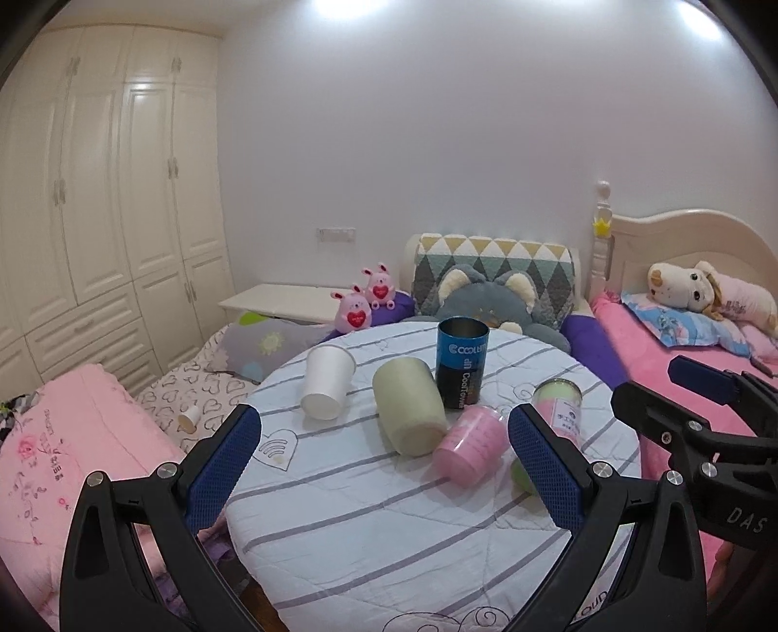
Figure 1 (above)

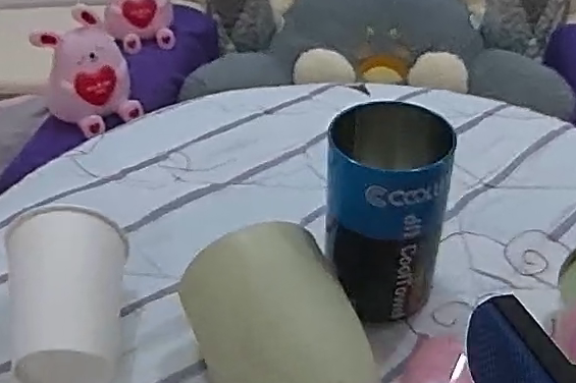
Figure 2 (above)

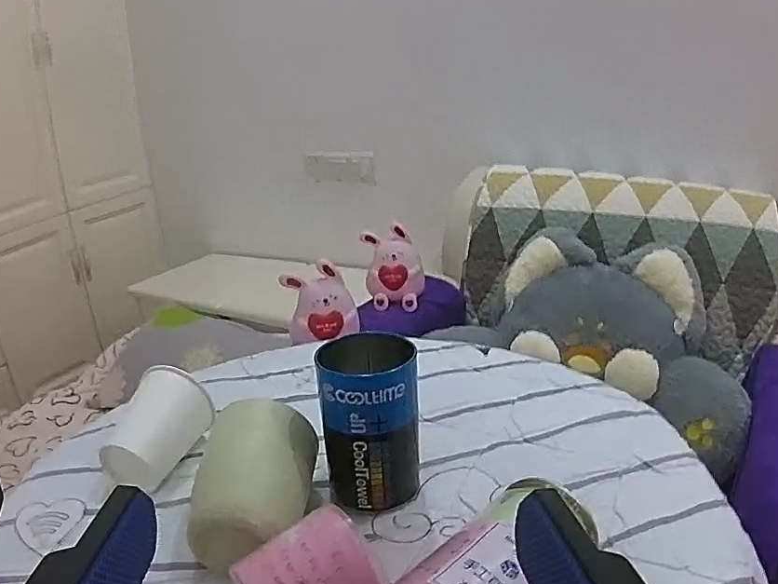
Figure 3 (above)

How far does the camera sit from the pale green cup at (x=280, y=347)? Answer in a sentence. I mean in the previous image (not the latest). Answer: In camera coordinates, the pale green cup at (x=280, y=347) has a depth of 26.0 cm.
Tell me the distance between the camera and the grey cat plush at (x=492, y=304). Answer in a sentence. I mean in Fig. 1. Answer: Seen from the camera, the grey cat plush at (x=492, y=304) lies at a depth of 100.1 cm.
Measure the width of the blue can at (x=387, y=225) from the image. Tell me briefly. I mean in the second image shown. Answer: The blue can at (x=387, y=225) measures 6.1 cm across.
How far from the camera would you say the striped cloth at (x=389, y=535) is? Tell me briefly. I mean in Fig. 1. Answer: The striped cloth at (x=389, y=535) sits 21.9 cm from the camera.
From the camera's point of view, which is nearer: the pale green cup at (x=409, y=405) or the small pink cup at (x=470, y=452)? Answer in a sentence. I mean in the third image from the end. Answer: Looking at the pale green cup at (x=409, y=405) and the small pink cup at (x=470, y=452), what sits nearer the lens is the small pink cup.
